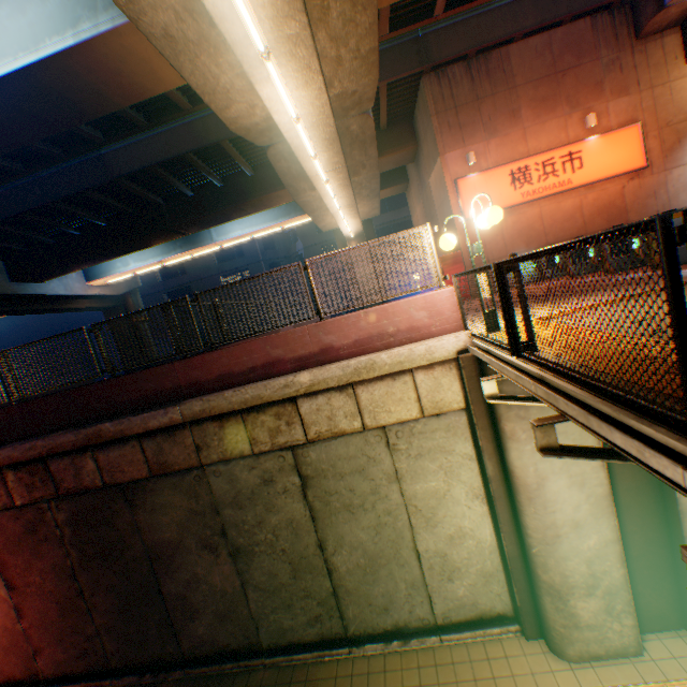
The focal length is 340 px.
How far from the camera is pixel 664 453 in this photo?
2102 millimetres

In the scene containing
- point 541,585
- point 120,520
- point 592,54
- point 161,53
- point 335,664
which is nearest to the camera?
point 541,585

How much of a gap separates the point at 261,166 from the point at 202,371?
47.0ft

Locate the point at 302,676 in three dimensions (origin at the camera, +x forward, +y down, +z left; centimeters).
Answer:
(733, 711, 88)

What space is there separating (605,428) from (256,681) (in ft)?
30.4

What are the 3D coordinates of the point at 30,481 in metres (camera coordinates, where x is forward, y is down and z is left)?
(7.93, 3.19, 7.23)

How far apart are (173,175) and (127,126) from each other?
4.14m

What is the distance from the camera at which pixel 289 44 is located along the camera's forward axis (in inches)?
259

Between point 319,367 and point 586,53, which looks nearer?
point 319,367

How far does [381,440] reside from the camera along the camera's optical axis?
22.9 ft

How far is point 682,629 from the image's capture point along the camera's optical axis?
20.8 feet

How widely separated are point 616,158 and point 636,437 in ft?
50.0

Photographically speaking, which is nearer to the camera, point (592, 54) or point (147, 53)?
point (147, 53)

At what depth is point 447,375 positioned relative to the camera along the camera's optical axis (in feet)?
21.6

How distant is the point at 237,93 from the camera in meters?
8.46

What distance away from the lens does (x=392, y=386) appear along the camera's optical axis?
674 cm

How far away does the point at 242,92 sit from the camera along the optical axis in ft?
27.8

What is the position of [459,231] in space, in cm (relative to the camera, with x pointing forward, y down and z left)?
(1389, -454, -471)

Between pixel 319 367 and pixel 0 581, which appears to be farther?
pixel 0 581

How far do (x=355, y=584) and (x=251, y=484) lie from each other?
314 cm

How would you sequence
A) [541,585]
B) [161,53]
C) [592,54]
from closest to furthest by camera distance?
[541,585] < [161,53] < [592,54]

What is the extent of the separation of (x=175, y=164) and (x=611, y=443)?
18916 millimetres

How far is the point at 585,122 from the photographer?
12859mm
